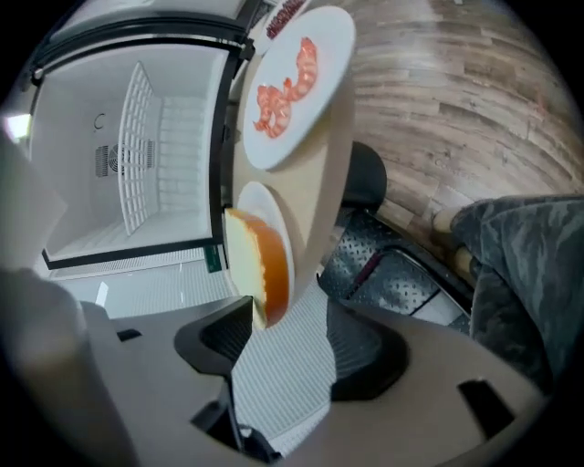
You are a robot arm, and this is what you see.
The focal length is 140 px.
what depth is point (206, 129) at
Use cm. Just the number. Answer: 18.5
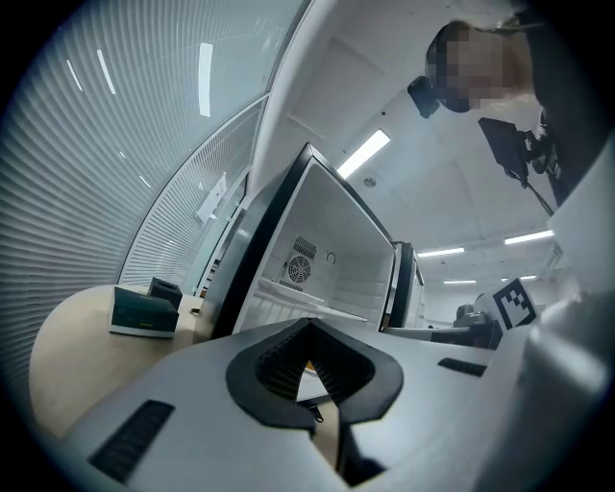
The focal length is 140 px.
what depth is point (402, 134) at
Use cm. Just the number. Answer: 179.6
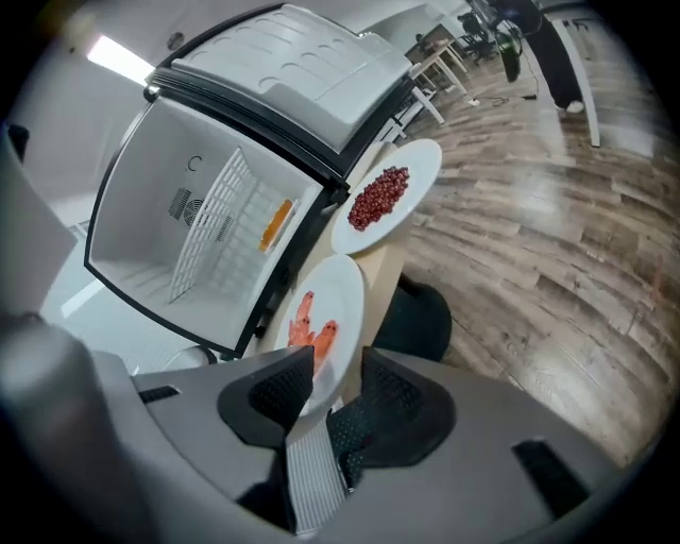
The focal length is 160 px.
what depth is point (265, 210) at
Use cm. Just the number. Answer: 42.8
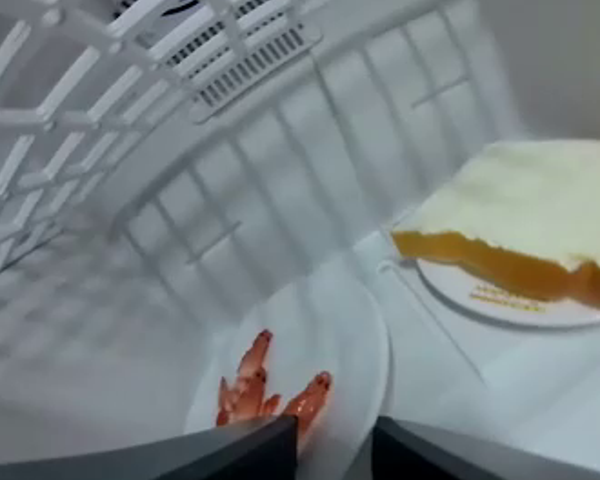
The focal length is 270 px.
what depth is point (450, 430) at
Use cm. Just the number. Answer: 7.8
